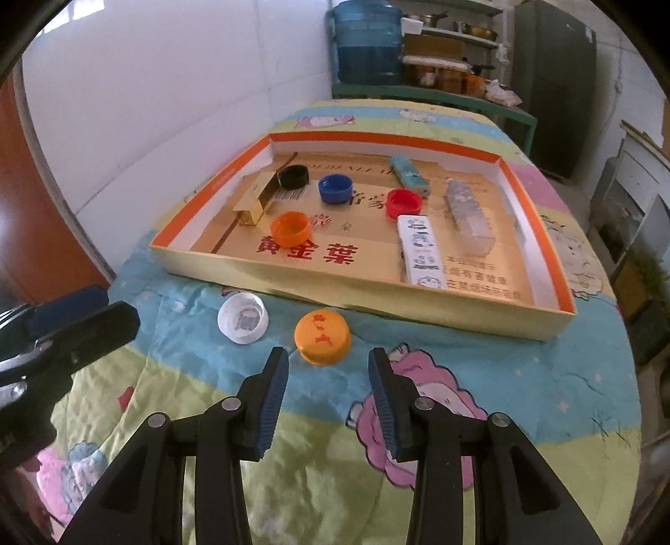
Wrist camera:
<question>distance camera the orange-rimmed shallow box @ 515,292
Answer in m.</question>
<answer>0.15 metres</answer>
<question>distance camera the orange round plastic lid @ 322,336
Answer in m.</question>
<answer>0.13 metres</answer>
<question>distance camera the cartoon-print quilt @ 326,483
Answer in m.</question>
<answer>0.09 metres</answer>
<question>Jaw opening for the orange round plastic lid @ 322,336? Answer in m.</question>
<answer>0.03 metres</answer>
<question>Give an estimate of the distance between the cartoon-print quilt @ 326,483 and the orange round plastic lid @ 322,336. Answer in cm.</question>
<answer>8 centimetres</answer>
